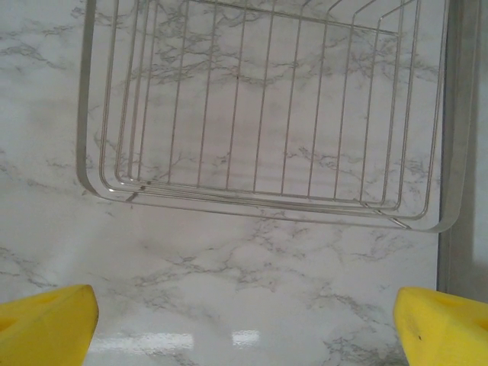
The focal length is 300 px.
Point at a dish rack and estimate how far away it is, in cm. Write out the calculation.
Pixel: (290, 110)
Opposite edges: (80, 90), (470, 118)
Size in pixels = sqrt((470 - 80)^2 + (118 - 90)^2) = 391 px
Physical size ≈ 47.9 cm
Distance = focal length * physical size / size in pixels = 300 * 47.9 / 391 = 36.8 cm
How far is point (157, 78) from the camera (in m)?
0.331
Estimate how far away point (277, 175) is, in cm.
34.7
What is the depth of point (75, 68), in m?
0.320
